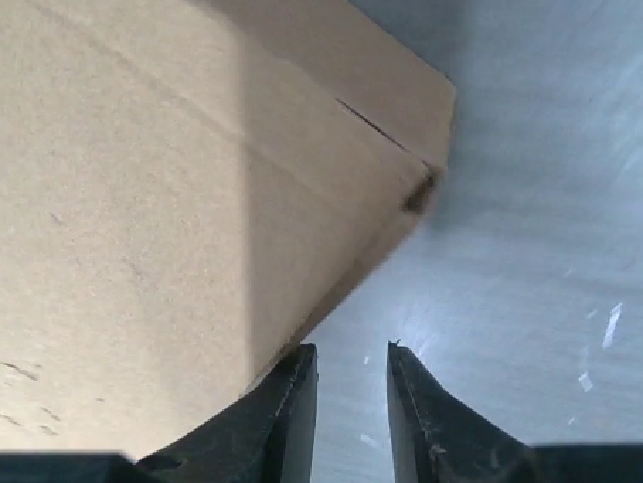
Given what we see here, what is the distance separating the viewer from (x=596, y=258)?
0.158 m

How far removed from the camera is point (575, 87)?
0.441 ft

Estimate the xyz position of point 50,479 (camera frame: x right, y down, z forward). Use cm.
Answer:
(-1.7, 1.5, 3.4)

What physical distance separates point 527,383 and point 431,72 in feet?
0.382

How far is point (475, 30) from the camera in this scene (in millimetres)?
134

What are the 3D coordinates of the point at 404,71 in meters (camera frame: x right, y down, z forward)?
(0.019, -0.039, 0.130)

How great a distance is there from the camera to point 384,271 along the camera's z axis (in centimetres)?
18.2

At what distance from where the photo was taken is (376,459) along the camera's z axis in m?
0.243

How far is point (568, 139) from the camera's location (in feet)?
0.465

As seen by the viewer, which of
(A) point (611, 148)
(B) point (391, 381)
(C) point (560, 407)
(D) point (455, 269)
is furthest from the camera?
(C) point (560, 407)

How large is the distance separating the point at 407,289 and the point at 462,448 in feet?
0.363

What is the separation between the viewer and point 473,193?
6.21 inches

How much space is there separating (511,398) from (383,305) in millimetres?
62

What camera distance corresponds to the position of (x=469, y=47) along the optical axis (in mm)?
137

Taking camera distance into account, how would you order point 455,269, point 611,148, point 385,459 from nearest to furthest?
point 611,148 → point 455,269 → point 385,459

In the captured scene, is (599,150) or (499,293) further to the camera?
(499,293)

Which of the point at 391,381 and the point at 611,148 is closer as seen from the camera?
the point at 391,381

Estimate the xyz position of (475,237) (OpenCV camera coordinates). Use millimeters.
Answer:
(46, -1, 165)

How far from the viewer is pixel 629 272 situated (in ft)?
0.517

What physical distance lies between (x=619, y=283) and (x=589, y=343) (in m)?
0.026

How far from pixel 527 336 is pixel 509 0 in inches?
4.12

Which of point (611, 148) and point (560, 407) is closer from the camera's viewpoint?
point (611, 148)
